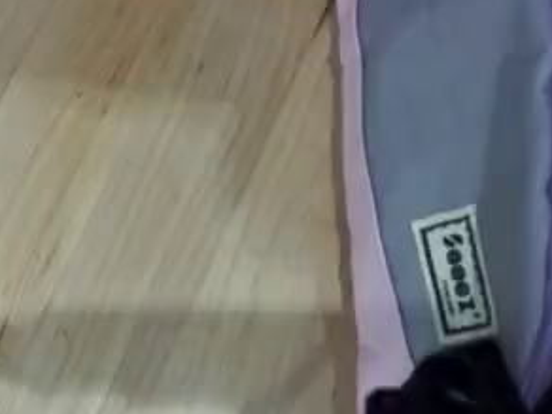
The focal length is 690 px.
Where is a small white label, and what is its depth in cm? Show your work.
Position in the image: (445, 239)
Endpoints: (425, 283), (484, 270)
Span in pixels = √((484 - 425)² + (283 - 270)²) = 60 px
Real span ≈ 1.7 cm
Distance = focal length · real span / span in pixels = 690 · 1.7 / 60 = 19.6 cm
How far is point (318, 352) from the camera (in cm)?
25.4
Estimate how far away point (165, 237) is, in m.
0.250
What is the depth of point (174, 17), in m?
0.261
